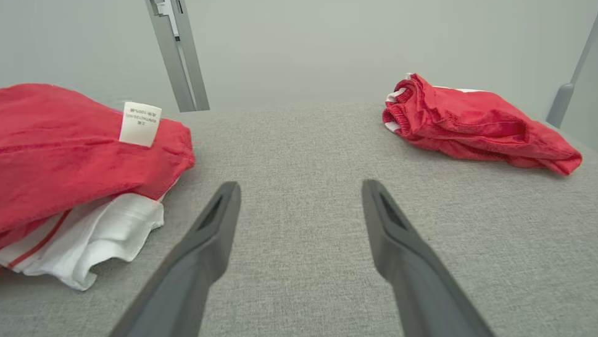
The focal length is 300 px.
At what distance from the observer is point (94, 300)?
19.6cm

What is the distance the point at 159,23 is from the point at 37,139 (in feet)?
1.886

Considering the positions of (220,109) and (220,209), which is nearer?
(220,209)

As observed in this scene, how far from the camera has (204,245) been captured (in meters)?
0.079

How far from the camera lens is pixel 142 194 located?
0.219m

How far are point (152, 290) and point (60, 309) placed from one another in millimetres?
191

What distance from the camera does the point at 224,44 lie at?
68.2cm

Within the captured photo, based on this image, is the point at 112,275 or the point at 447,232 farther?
the point at 447,232

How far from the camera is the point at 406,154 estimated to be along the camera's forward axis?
1.036ft

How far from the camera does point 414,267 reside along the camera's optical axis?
76 millimetres

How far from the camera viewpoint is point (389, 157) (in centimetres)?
31.4

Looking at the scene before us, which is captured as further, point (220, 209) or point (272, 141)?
point (272, 141)

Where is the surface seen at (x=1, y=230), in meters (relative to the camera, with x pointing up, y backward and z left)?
(-0.035, -0.163, 0.170)

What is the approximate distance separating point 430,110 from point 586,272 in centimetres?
16.6

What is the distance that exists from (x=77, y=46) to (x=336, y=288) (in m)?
0.781

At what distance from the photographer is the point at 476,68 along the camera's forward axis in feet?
2.495

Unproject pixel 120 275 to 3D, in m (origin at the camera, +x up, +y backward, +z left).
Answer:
(-0.076, -0.210, 0.126)

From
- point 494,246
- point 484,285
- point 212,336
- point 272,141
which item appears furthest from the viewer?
point 272,141

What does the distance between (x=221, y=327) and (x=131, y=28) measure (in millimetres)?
695

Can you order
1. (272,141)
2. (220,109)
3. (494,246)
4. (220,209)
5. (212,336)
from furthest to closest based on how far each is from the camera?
(220,109) > (272,141) > (494,246) > (212,336) > (220,209)

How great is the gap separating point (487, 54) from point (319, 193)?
0.710 meters

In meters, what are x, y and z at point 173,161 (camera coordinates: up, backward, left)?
(0.005, -0.244, 0.102)

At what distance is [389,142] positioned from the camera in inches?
13.32
